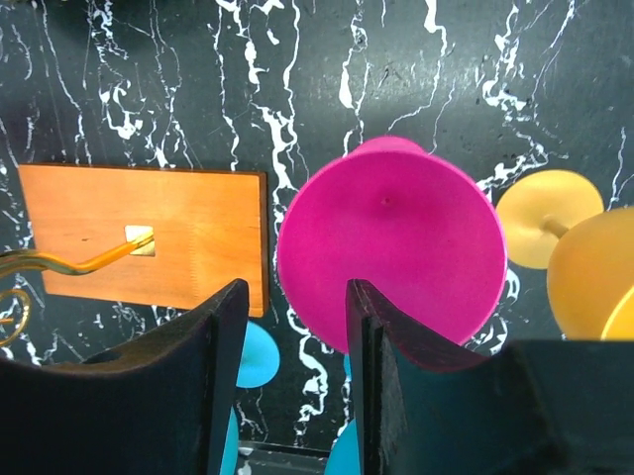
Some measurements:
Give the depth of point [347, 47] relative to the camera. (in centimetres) 26.9 cm
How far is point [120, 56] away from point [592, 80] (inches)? 13.3 in
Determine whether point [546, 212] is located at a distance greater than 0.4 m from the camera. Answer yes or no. no
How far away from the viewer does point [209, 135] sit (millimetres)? 306 mm
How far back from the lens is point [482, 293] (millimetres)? 144 mm
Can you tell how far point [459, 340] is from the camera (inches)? 5.7 in
